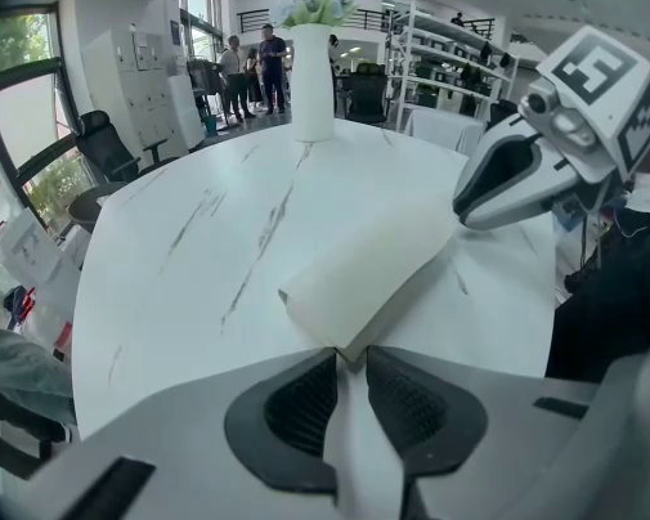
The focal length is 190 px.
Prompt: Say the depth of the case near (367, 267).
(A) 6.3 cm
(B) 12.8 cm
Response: (B)

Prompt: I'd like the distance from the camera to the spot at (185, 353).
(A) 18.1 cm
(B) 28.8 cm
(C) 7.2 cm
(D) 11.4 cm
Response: (D)

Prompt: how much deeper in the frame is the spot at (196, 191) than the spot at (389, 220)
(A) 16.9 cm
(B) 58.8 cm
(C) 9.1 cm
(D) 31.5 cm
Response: (C)

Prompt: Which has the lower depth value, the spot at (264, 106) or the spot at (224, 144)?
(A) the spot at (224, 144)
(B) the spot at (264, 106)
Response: (A)

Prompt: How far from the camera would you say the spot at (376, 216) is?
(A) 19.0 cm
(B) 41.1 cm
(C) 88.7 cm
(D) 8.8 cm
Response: (A)

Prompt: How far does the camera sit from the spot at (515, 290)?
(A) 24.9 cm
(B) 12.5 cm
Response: (B)

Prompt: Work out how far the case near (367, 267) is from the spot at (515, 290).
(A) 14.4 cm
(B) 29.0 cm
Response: (A)

